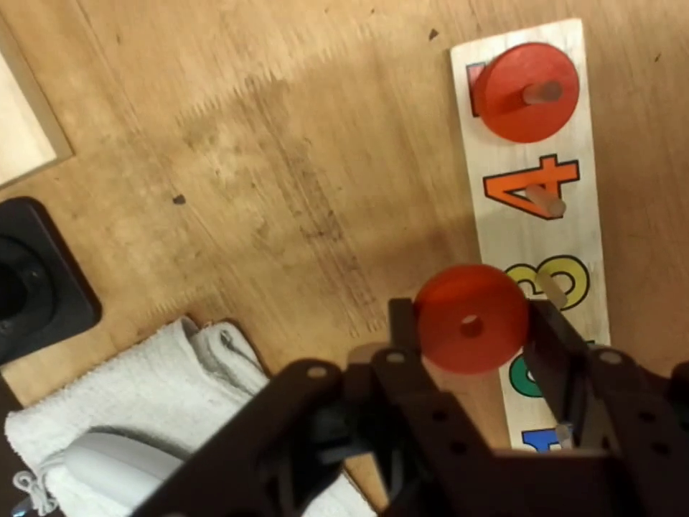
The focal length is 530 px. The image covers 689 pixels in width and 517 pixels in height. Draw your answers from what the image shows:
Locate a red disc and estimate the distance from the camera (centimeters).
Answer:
(471, 299), 15.9 centimeters

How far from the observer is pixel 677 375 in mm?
115

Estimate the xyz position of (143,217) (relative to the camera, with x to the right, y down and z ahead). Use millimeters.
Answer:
(-101, -20, 273)

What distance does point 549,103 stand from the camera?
21.6 centimetres

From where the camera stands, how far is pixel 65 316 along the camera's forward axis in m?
0.287

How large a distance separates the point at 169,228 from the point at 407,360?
0.607ft

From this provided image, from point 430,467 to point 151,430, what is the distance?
0.251m

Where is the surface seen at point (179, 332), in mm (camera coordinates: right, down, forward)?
(-83, 37, 272)

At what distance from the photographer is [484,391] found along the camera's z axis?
0.889 feet

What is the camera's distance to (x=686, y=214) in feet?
0.757

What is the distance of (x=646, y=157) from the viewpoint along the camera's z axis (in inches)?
8.92

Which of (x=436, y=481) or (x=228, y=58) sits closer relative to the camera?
(x=436, y=481)

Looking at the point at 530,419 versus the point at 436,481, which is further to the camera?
the point at 530,419

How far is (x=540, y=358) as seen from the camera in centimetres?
15.0

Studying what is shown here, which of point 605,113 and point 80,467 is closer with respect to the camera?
point 605,113

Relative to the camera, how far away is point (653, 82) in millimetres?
218

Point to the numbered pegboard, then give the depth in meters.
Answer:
[533, 237], 0.243 meters

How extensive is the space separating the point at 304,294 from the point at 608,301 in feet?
0.491

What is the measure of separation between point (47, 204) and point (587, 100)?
0.266 meters
